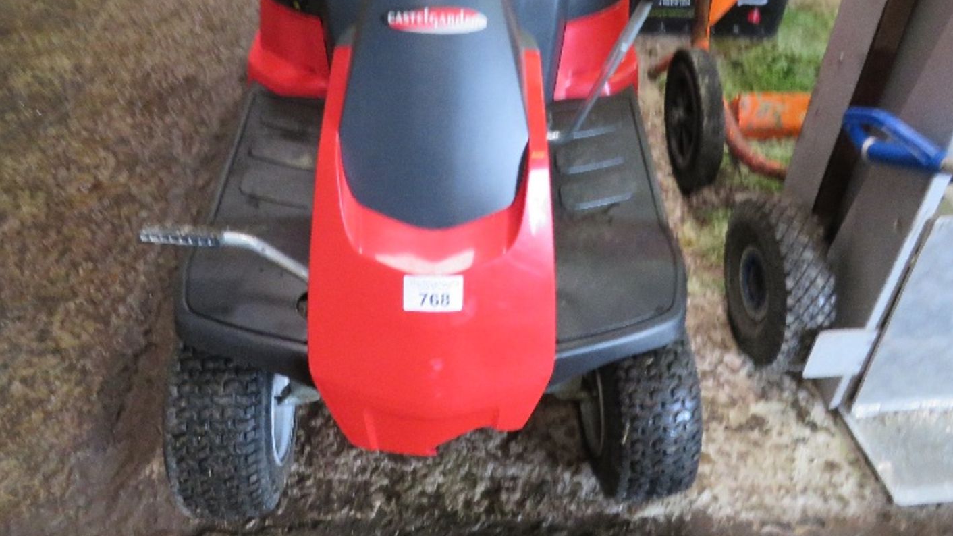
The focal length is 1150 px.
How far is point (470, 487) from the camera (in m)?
2.000
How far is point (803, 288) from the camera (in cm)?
201.5
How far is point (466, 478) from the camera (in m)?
2.012
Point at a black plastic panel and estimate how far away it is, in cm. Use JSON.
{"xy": [585, 237], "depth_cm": 184.9}
